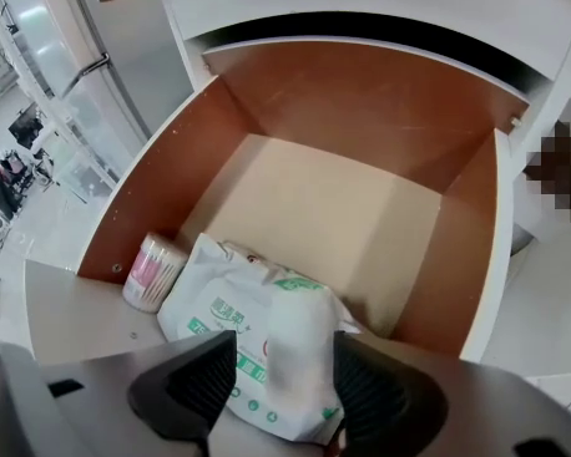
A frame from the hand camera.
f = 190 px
1. Point to the wipes pack. Don't guess: give "absent" if it isn't shown.
(254, 336)
2. Where in the image can you see a small container? Don't guess: give "absent" if it isn't shown.
(153, 272)
